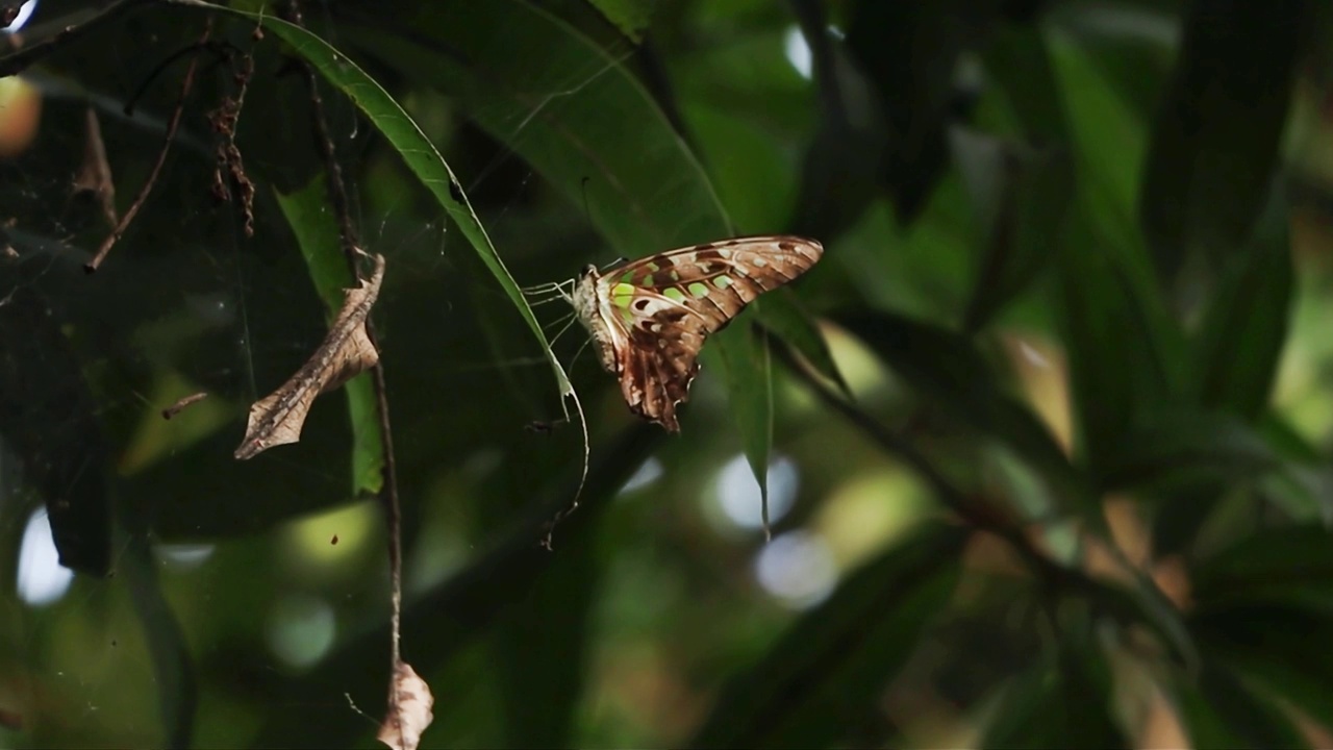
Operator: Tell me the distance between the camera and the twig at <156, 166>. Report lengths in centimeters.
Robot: Estimated at 34.2cm.
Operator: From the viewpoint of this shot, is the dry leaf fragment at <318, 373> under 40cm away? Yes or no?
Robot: Yes.
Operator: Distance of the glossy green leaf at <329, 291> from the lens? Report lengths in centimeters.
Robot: It's about 33.1cm away.
